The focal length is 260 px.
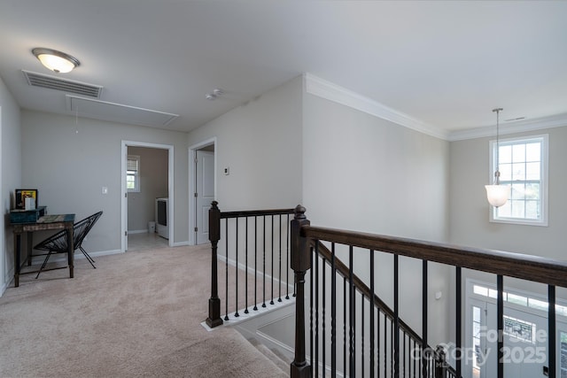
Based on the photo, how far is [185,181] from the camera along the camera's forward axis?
538cm

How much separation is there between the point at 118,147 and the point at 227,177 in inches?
86.7

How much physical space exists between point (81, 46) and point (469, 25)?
3228mm

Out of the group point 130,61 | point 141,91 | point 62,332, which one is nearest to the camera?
point 62,332

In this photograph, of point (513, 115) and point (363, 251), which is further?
point (513, 115)

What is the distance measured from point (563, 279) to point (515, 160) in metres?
5.60

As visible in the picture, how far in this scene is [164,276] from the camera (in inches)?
133

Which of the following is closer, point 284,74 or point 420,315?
point 284,74

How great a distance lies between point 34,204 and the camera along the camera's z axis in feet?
11.3

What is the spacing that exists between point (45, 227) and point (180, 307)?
7.15 feet

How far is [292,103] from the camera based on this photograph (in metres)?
2.96

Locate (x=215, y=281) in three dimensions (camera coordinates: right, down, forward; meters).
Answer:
(-0.56, 0.77, 2.17)

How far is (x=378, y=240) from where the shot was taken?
1016 mm

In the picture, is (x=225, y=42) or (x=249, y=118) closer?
(x=225, y=42)

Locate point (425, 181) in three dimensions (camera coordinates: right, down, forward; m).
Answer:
(2.62, -0.15, 4.81)

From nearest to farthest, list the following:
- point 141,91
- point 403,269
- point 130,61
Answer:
point 130,61, point 141,91, point 403,269

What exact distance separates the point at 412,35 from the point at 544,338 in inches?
233

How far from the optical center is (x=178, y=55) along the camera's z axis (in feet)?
8.04

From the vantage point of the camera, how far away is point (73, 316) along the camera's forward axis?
2324mm

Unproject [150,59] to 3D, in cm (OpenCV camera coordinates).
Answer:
(-129, -125, 251)

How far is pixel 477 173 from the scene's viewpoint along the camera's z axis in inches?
204

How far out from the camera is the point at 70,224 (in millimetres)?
3268

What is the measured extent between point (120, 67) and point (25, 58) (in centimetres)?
80
